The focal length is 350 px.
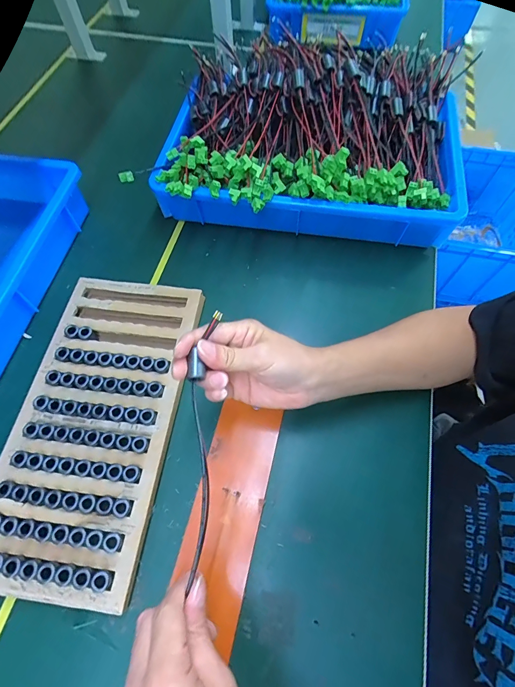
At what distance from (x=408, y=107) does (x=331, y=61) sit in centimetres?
12.2

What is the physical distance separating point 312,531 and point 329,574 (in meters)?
0.042

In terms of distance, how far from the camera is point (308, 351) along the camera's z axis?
34.5 centimetres

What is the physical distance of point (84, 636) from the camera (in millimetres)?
333

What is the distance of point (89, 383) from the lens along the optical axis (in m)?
0.415

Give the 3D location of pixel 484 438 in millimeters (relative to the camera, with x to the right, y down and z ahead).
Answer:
(223, 93, 345)

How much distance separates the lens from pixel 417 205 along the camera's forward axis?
0.465m

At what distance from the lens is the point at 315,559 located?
35.9 centimetres

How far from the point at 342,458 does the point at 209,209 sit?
380mm

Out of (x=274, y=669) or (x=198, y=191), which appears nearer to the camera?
(x=274, y=669)

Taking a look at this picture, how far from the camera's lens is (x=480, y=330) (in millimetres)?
370

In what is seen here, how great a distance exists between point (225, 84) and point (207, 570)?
638mm

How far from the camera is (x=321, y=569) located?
0.355 meters

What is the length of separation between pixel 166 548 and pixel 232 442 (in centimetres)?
12.5

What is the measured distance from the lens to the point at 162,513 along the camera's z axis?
0.380 m

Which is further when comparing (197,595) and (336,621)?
(336,621)

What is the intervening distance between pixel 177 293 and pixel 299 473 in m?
0.276

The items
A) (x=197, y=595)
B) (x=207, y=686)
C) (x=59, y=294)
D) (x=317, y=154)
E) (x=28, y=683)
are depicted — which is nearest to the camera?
(x=207, y=686)

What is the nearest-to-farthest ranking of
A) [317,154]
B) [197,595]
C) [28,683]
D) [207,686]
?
[207,686] → [197,595] → [28,683] → [317,154]

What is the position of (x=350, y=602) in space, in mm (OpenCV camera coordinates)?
(90, 252, 342)

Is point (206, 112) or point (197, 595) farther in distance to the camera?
point (206, 112)

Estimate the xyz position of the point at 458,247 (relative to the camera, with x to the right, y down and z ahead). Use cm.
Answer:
(49.0, -23.4, 85.6)

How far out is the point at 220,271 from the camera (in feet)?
1.720
